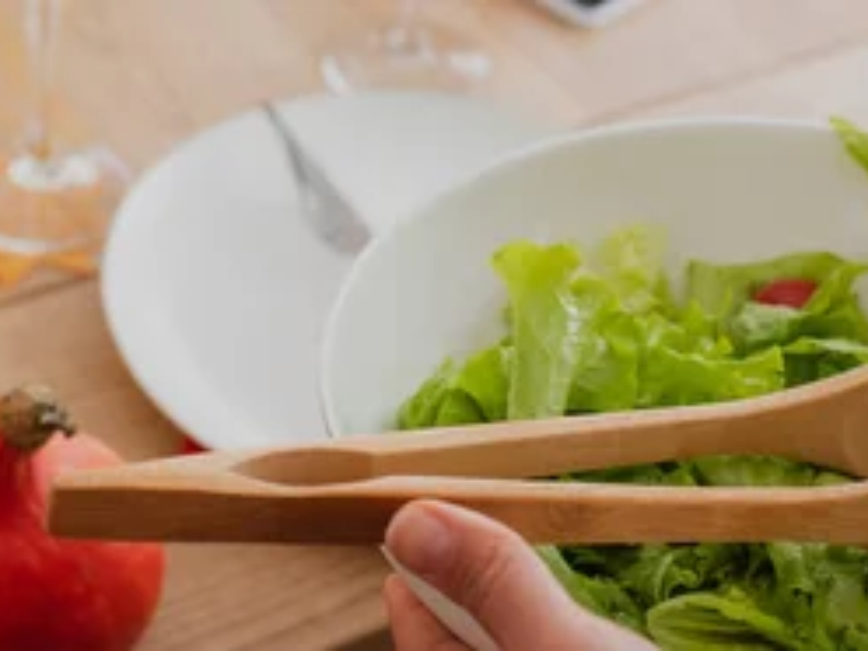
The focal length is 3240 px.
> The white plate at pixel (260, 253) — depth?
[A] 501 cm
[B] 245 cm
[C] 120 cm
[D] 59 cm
[C] 120 cm
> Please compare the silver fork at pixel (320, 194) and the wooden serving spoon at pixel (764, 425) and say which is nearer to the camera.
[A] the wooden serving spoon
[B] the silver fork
[A] the wooden serving spoon
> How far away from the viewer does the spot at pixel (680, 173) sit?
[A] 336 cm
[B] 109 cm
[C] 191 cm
[B] 109 cm
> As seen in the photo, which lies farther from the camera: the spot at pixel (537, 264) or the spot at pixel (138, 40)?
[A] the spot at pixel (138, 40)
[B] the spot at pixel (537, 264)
[A] the spot at pixel (138, 40)
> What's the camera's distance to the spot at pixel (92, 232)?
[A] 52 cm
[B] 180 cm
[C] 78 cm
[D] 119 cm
[D] 119 cm
